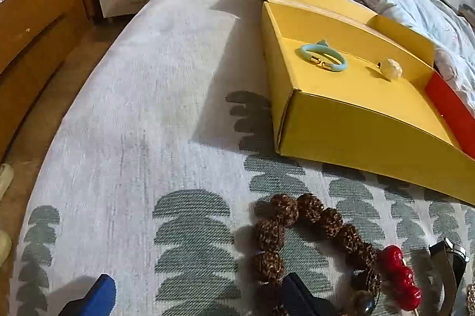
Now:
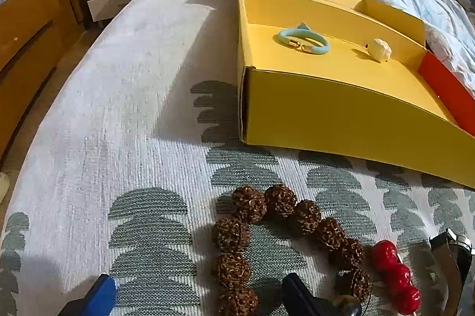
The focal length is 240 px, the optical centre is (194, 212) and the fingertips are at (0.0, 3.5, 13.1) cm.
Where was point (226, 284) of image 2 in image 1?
[265, 278]
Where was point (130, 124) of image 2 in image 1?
[169, 126]
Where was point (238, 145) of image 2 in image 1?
[271, 155]
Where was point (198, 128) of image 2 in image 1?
[235, 136]
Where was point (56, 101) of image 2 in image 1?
[81, 95]
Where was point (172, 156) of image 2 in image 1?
[213, 161]
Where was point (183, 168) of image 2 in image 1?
[224, 173]
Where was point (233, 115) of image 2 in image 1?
[266, 126]
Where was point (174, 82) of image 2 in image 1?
[209, 89]
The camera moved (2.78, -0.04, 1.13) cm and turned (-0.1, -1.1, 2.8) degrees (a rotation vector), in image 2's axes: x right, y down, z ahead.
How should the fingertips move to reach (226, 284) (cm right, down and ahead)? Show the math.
Same point in image 1: (265, 278)
Lens distortion: too large to triangulate
Depth by eye: about 10.8 cm
Right of the camera: about 1.5 cm
Down from the camera: about 3.4 cm
From the fingertips = (right, down, depth) - fingertips = (1.5, 3.4, 10.8) - (0.0, 3.5, 13.1) = (1.5, -0.1, -2.3) cm
If I closed now, would that point be between the fingertips? yes
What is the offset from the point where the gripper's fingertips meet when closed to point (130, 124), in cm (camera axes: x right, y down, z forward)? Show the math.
Same point in image 1: (169, 126)
Lens distortion: too large to triangulate
Depth by eye: about 16.0 cm
Right of the camera: about -4.6 cm
Down from the camera: about -6.4 cm
From the fingertips = (right, down, depth) - fingertips = (-4.6, -6.4, 16.0) - (0.0, 3.5, 13.1) = (-4.6, -9.9, 2.9) cm
If I closed now, would that point be between the fingertips? no
